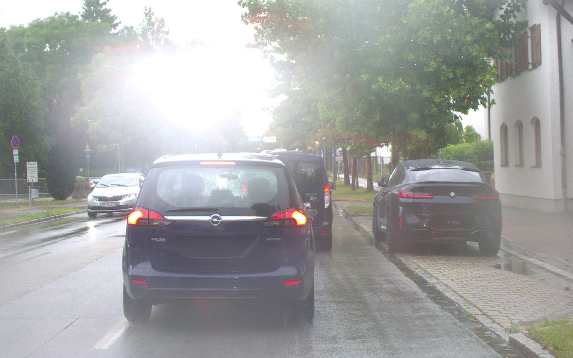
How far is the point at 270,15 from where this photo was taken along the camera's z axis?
30.4 m

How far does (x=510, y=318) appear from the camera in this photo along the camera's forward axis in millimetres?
10436

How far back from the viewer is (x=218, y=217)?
354 inches

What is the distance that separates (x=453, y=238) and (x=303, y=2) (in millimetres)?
14071

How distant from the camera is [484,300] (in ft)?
38.7

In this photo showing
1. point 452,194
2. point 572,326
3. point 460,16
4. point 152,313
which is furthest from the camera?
point 460,16

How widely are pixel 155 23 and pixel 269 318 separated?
4967 centimetres

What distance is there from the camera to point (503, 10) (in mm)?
31074

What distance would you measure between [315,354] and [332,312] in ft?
7.12

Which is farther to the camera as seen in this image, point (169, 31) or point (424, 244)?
point (169, 31)

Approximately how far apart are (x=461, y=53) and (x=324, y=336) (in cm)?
2070

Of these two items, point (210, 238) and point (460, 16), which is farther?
point (460, 16)

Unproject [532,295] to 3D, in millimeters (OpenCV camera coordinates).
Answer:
(2919, 1379, 12193)

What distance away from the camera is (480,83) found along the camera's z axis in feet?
93.0

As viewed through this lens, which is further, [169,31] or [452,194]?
[169,31]

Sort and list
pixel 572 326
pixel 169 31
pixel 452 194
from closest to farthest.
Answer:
pixel 572 326 → pixel 452 194 → pixel 169 31

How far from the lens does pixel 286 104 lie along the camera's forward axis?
47784 mm

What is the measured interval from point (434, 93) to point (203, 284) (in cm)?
2028

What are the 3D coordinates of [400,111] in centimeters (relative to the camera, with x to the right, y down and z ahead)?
(347, -204, 3119)

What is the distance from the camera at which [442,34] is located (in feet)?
90.1

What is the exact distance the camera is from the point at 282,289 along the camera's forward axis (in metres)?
8.90

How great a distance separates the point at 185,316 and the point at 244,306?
1092 mm

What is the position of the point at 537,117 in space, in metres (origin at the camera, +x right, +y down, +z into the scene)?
(7.66, -1.86, 31.34)
